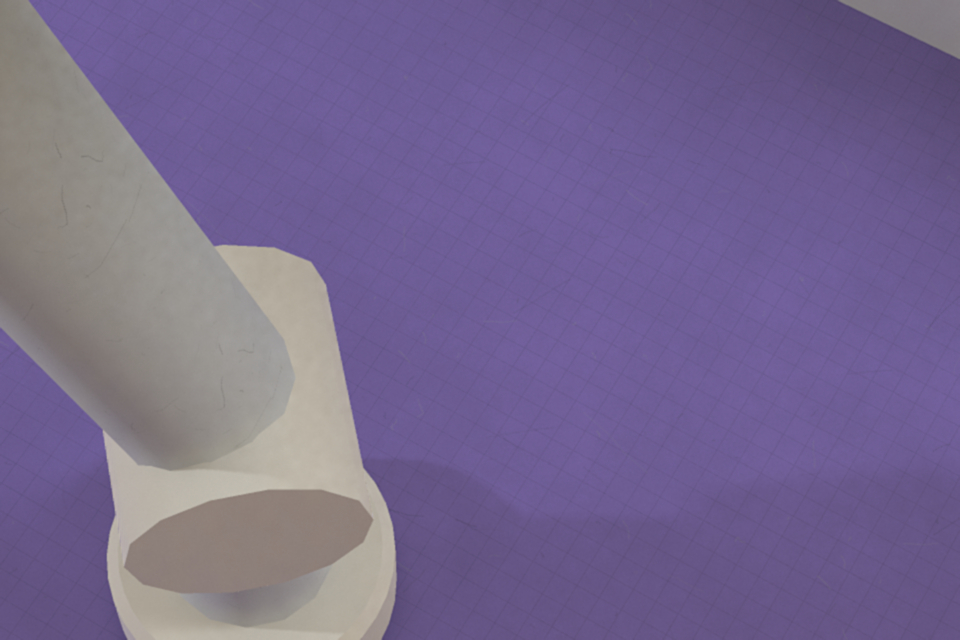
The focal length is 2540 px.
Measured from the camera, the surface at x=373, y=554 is 84 centimetres away.
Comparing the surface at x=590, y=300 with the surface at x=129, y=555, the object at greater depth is the surface at x=590, y=300.
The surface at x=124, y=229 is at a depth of 60 centimetres.
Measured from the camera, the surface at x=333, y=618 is 83 centimetres away.
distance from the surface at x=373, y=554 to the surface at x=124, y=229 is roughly 26 centimetres
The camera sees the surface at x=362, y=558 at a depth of 84 centimetres.
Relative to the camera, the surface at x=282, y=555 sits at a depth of 75 centimetres.
